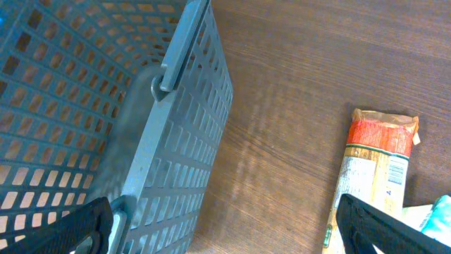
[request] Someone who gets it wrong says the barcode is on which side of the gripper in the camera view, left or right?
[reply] left
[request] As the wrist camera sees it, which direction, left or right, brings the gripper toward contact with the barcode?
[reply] right
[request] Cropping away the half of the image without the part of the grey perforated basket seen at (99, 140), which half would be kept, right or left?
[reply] left
